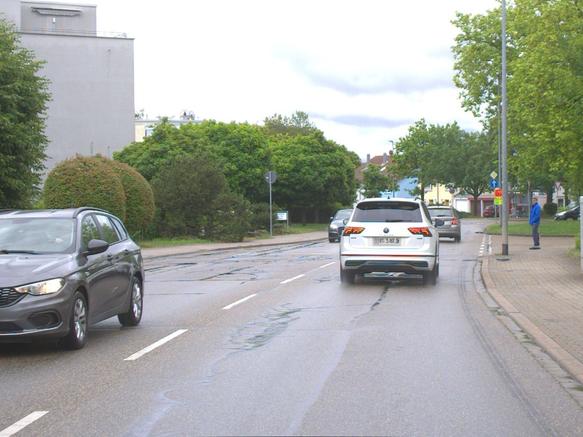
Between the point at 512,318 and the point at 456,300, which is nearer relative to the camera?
the point at 512,318

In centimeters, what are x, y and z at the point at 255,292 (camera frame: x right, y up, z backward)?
(-62, -126, -2138)

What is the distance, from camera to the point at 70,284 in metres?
13.2

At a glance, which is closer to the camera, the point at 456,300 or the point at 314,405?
the point at 314,405

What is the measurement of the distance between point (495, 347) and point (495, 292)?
8438 millimetres

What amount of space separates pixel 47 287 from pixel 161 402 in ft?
12.7

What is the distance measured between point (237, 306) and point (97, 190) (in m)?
26.8

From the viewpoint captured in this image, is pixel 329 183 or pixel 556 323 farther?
pixel 329 183

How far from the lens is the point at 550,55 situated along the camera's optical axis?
201 feet

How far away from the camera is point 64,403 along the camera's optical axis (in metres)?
9.49

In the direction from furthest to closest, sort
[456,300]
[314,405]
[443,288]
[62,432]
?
[443,288] → [456,300] → [314,405] → [62,432]

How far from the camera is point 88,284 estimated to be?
43.5ft

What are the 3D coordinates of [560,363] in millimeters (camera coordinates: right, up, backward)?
(2548, -1369, -11836)

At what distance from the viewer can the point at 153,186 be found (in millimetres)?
46366

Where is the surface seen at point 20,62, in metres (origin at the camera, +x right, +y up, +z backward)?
(-7.47, 4.28, -34.42)

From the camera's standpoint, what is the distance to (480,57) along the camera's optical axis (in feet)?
231

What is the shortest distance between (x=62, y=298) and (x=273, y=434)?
5201 millimetres

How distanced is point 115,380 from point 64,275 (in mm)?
2630

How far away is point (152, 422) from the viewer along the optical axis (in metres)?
8.77

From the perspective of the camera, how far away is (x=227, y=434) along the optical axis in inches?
321

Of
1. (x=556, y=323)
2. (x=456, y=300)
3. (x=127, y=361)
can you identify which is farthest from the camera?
(x=456, y=300)

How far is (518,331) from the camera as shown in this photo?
15.1 meters

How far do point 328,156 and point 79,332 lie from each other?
60545mm
